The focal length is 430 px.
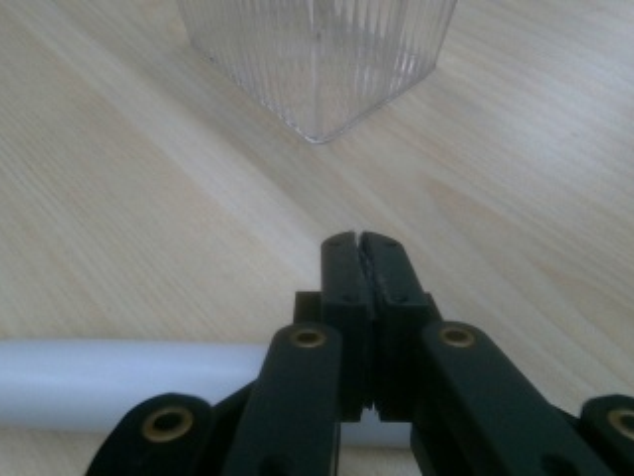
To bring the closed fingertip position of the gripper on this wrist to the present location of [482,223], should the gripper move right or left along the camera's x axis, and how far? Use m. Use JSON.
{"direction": "right", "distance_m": 0.054}

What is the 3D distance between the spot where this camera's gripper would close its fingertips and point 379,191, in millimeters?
65

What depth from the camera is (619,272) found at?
153 millimetres

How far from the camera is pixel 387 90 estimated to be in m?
0.186

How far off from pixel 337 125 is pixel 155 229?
0.084m

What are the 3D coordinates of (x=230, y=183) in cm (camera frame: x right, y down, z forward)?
(-3.4, -2.2, 17.2)

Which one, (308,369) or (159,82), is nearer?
(308,369)

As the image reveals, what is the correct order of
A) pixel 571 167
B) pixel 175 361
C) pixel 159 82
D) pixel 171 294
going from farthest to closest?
pixel 159 82 → pixel 571 167 → pixel 171 294 → pixel 175 361

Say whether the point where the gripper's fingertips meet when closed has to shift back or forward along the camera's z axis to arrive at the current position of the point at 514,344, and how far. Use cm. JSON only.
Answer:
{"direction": "forward", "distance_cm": 2.8}

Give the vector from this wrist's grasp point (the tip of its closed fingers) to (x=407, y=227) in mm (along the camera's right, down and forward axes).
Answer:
(25, -11, 50)

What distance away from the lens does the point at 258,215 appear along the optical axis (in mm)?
165

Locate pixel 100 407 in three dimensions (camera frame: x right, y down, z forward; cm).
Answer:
(-5.8, 4.5, 11.5)

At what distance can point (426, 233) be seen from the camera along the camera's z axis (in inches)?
6.35

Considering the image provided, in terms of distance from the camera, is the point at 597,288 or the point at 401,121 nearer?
the point at 597,288

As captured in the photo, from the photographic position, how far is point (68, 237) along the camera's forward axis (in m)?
0.161

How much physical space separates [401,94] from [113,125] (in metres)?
0.129

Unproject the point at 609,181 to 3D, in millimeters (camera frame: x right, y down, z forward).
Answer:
(119, -23, 173)

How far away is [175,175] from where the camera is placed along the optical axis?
175mm

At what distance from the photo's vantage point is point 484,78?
0.667 feet

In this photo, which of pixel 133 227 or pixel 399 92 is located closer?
pixel 133 227

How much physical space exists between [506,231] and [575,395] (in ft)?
0.196

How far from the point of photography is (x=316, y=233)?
16.1 centimetres

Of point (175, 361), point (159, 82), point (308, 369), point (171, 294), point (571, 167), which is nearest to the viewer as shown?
point (308, 369)

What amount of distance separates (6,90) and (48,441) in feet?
0.534

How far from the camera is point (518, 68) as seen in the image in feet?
0.678

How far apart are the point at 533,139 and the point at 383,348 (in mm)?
149

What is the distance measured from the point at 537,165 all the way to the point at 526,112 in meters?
0.031
